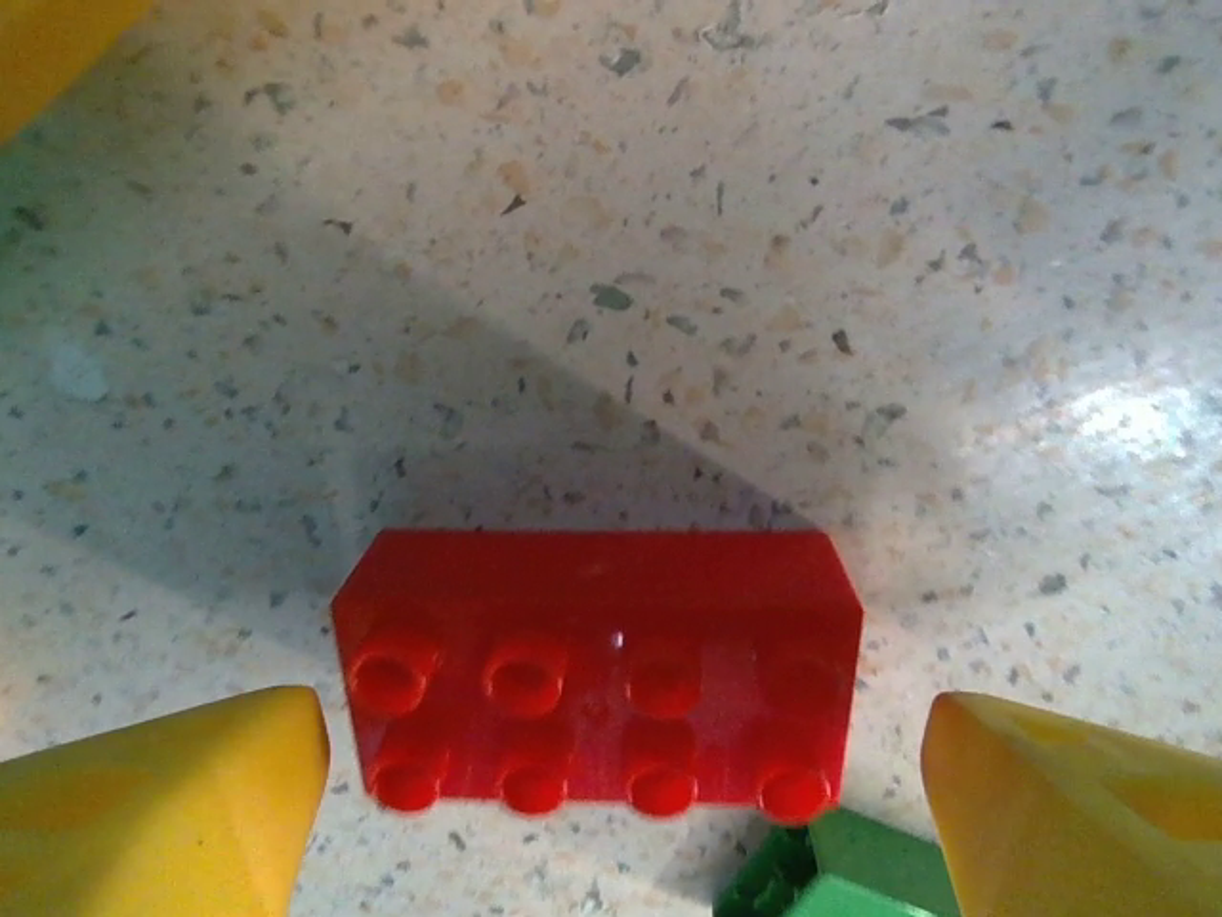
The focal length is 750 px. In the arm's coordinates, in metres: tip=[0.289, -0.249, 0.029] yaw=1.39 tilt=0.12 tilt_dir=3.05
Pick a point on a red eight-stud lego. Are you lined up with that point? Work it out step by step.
Red eight-stud lego: at (598, 669)
Spot straight below the gripper: (621, 730)
Error right in the image ~ -0.003 m
Error up in the image ~ 0.010 m
Image right, in the arm's axes = (cos(yaw), sin(yaw)) = (cos(1.39), sin(1.39)) = (0.180, 0.984)
Image up, in the arm's axes = (-sin(yaw), cos(yaw)) = (-0.984, 0.180)
Move = error right * image right + error up * image up = -0.003 * (0.180, 0.984) + 0.010 * (-0.984, 0.180) = (-0.010, -0.001) m
Goal = tip + move = (0.289, -0.249) + (-0.010, -0.001) = (0.279, -0.250) m
Length of the move = sqrt((-0.010)**2 + (-0.001)**2) = 0.010 m
Lined up (within 0.02 m)? 0.010 < 0.02, so yes
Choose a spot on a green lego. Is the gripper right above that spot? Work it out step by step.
Green lego: at (841, 879)
Spot straight below the gripper: (621, 730)
Error right in the image ~ 0.031 m
Error up in the image ~ -0.032 m
Image right, in the arm's axes = (cos(yaw), sin(yaw)) = (cos(1.39), sin(1.39)) = (0.180, 0.984)
Image up, in the arm's axes = (-sin(yaw), cos(yaw)) = (-0.984, 0.180)
Move = error right * image right + error up * image up = 0.031 * (0.180, 0.984) + (-0.032) * (-0.984, 0.180) = (0.037, 0.025) m
Goal = tip + move = (0.289, -0.249) + (0.037, 0.025) = (0.326, -0.224) m
Length of the move = sqrt(0.037**2 + 0.025**2) = 0.045 m
Lined up (within 0.02 m)? 0.045 >= 0.02, so no
